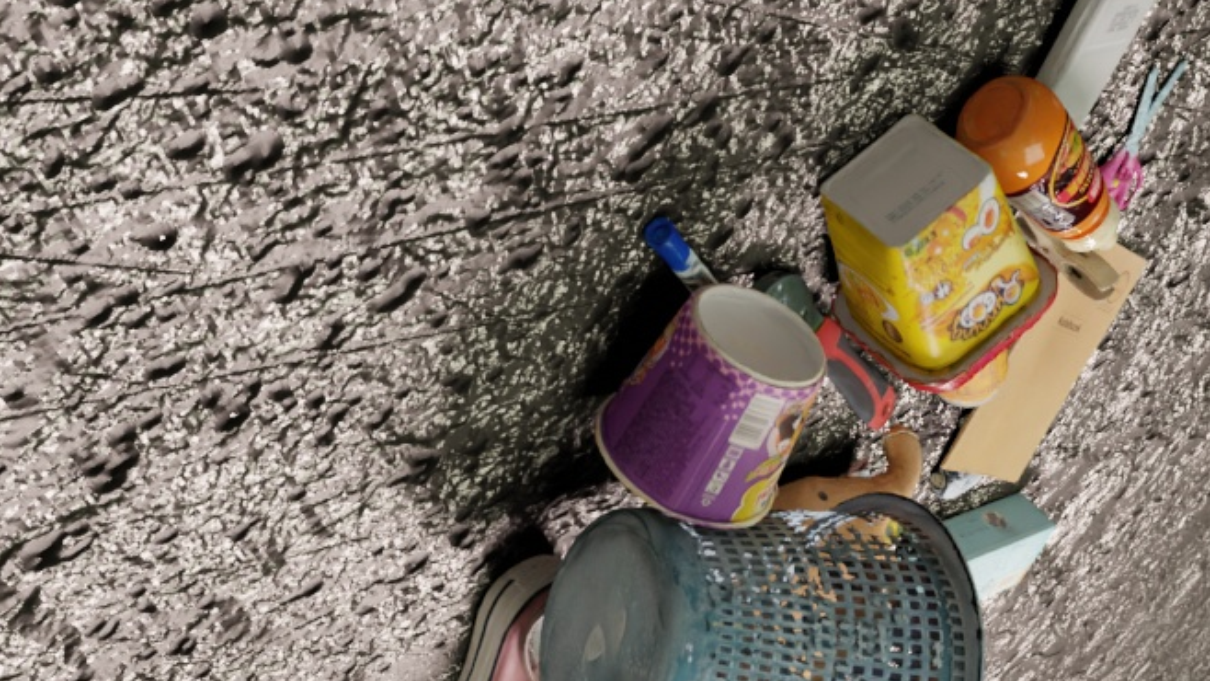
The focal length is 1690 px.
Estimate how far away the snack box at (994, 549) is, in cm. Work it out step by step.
Edge pixels: (965, 563), (1054, 522)
Physical size ≈ 8.7 cm
Size in the image = √((1054 - 965)² + (563 - 522)²) = 98 px
Distance from the camera = focal length × physical size / size in the image = 1690 × 8.7 / 98 = 150.0 cm
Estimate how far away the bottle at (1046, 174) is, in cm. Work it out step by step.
Edge pixels: (981, 86), (1111, 240)
Physical size ≈ 12.2 cm
Size in the image = √((1111 - 981)² + (240 - 86)²) = 202 px
Distance from the camera = focal length × physical size / size in the image = 1690 × 12.2 / 202 = 102.1 cm
